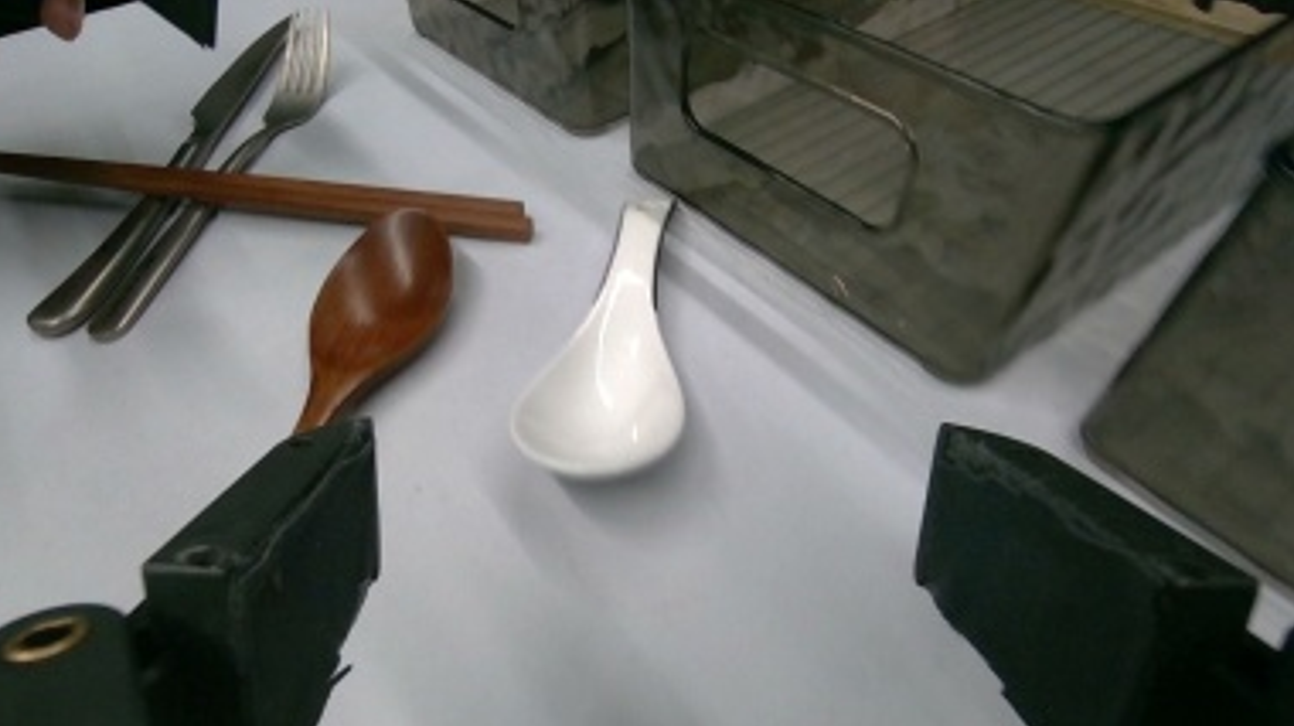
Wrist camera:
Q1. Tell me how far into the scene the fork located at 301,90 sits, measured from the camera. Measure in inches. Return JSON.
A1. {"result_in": 13.3}

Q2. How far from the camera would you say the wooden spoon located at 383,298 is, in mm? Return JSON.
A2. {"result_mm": 217}

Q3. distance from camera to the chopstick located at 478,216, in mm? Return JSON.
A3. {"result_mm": 255}

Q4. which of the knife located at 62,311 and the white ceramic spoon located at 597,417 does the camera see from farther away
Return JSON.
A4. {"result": "knife"}

